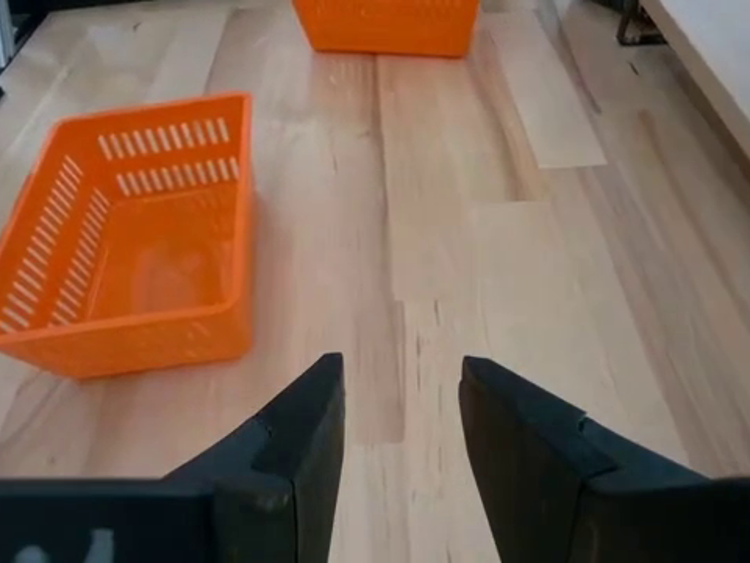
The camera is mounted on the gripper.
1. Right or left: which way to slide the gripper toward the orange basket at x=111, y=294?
Left.
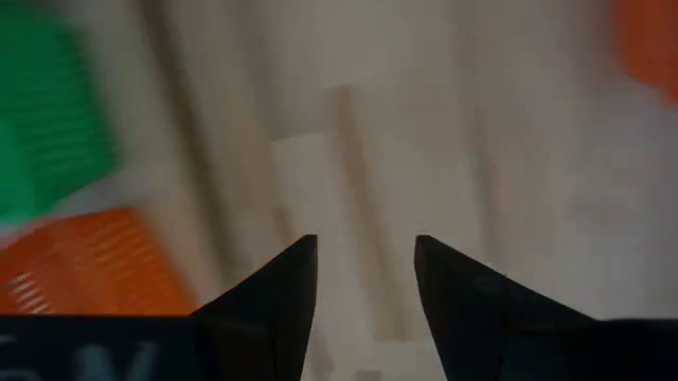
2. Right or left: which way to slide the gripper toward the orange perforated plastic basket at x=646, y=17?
Right.
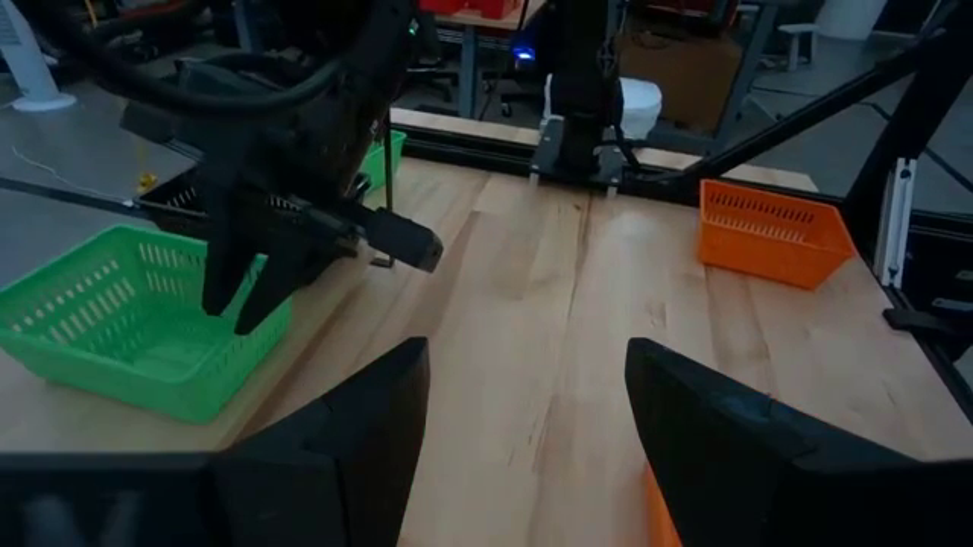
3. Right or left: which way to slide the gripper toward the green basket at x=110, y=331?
Left.
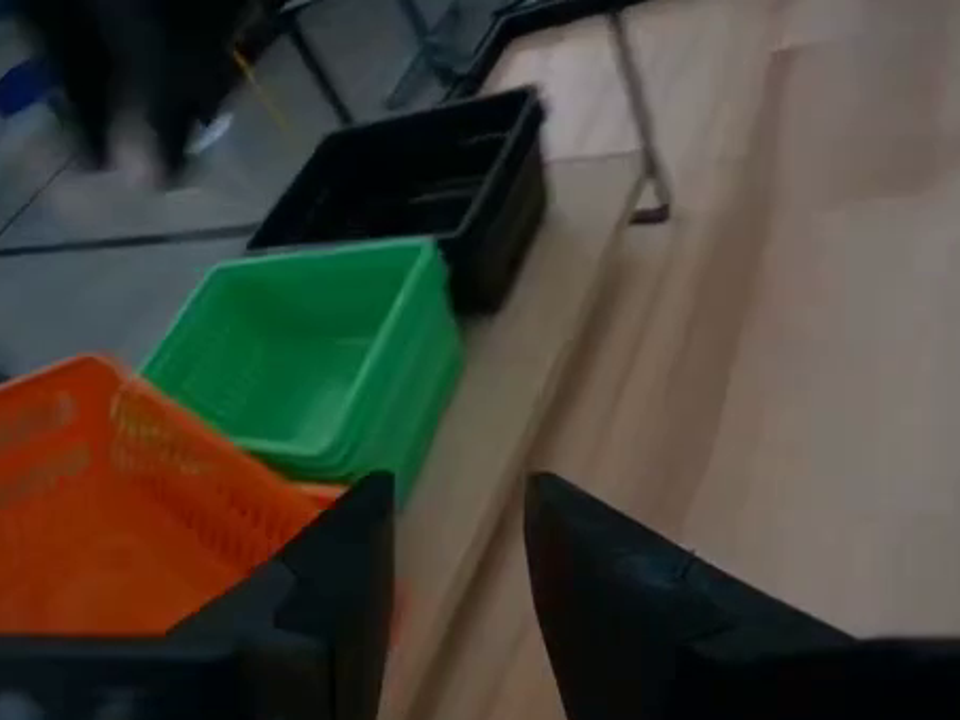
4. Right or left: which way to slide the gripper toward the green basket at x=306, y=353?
Left.
